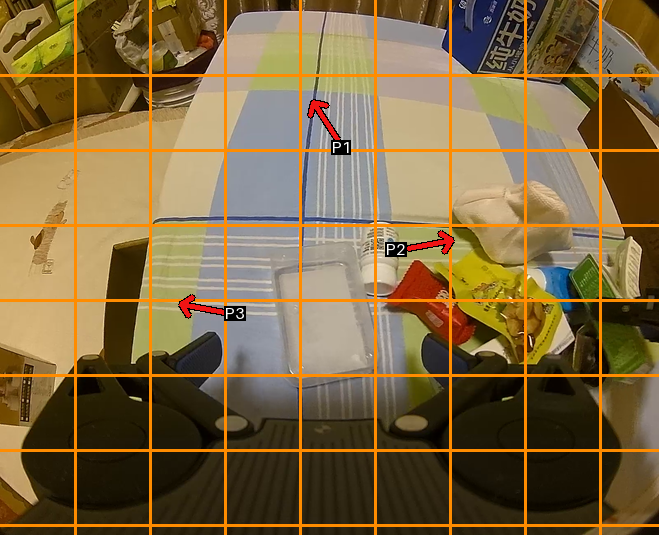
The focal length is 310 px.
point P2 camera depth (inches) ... 9.5
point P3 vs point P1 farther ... point P1
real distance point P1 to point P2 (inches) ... 7.9
